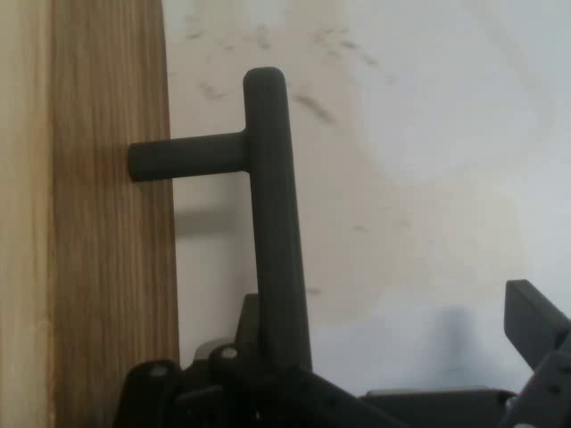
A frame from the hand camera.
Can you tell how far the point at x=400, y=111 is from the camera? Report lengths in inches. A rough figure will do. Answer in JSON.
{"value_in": 10}
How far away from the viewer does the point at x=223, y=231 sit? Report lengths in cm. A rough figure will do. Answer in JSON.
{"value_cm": 25}
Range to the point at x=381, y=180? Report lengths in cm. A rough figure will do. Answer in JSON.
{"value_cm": 24}
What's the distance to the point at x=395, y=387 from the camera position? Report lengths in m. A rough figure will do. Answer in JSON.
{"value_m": 0.23}
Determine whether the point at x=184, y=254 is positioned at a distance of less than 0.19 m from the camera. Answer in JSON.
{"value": false}
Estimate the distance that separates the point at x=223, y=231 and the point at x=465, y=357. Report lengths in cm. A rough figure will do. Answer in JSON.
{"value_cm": 12}
